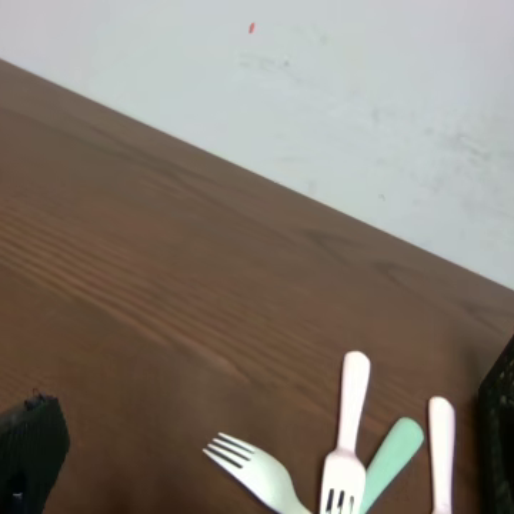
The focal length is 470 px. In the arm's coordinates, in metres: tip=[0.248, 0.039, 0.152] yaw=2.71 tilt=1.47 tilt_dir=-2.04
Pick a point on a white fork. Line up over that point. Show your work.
White fork: at (346, 471)
Going straight down, the gripper lands: below the picture
Offset right in the picture: about 0.113 m
Offset up in the picture: about 0.117 m
Picture right, in the arm's axes = (cos(yaw), sin(yaw)) = (cos(2.71), sin(2.71)) = (-0.908, 0.418)
Picture up, in the arm's axes = (-sin(yaw), cos(yaw)) = (-0.418, -0.908)
Move = offset right * picture right + offset up * picture up = 0.113 * (-0.908, 0.418) + 0.117 * (-0.418, -0.908) = (-0.152, -0.059) m
Target = tip + move = (0.248, 0.039) + (-0.152, -0.059) = (0.096, -0.020) m
Distance to move = sqrt((-0.152)^2 + (-0.059)^2) = 0.163 m
Lined up already (within 0.02 m)? 0.163 >= 0.02, so no
